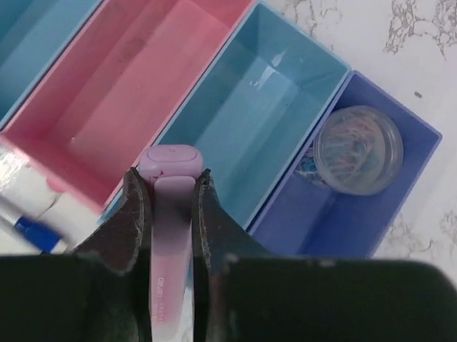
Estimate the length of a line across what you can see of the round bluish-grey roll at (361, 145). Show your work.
Physical size ≈ 6.1 cm
Edge pixels: (336, 191), (381, 112)
Size in the image = √((381 − 336)² + (191 − 112)²) = 91 px
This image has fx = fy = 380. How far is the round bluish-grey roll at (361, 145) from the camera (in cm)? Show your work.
Depth = focal length × physical size ÷ size in the image = 380 × 6.1 ÷ 91 = 25.5 cm
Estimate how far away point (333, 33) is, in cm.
31.2
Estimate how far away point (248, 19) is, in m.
0.240
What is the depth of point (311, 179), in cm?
28.8
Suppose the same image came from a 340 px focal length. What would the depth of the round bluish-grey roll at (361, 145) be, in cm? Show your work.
Depth = focal length × physical size ÷ size in the image = 340 × 6.1 ÷ 91 = 22.8 cm
